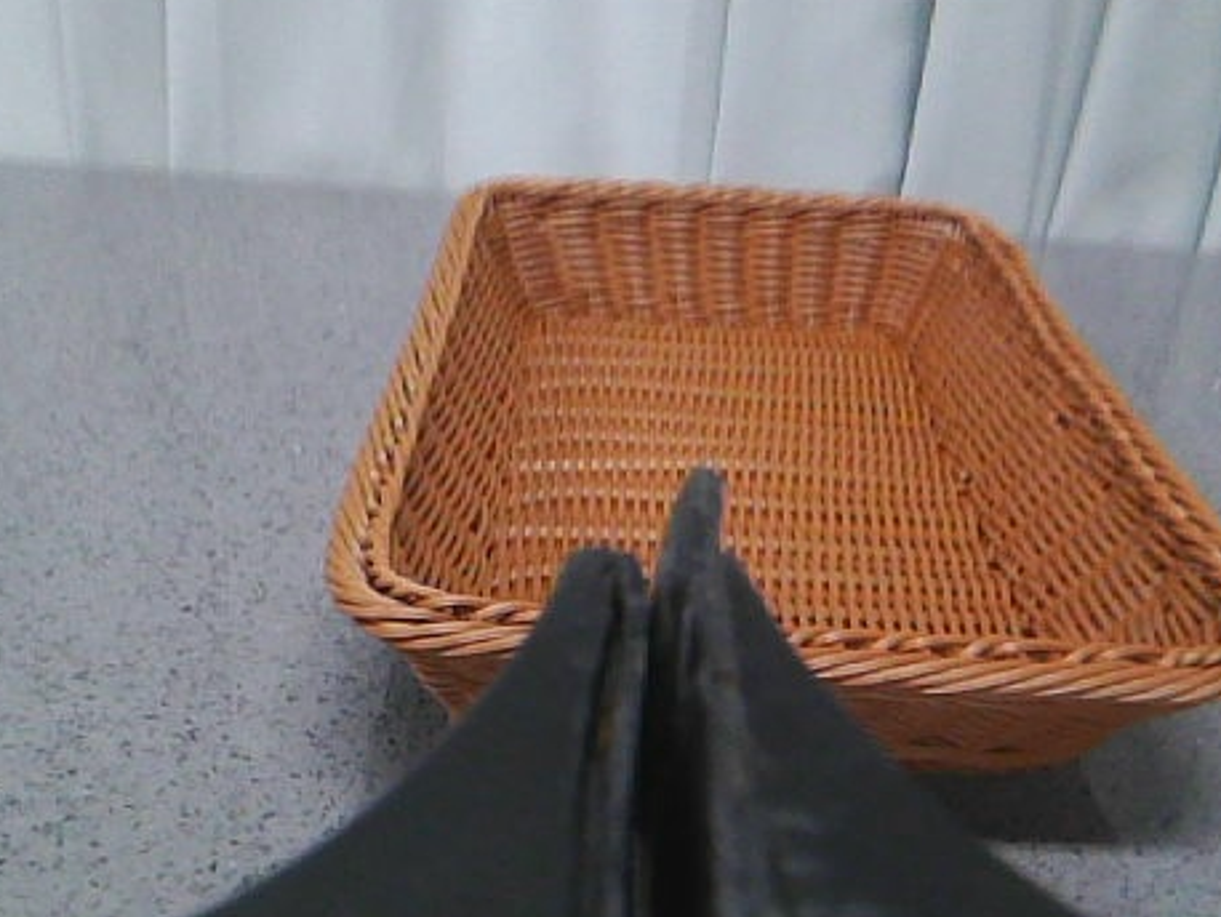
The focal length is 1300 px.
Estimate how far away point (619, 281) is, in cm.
59.7
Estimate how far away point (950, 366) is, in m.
0.55
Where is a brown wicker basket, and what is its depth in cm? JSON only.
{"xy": [974, 542], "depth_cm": 45.2}
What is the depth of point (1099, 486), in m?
0.42
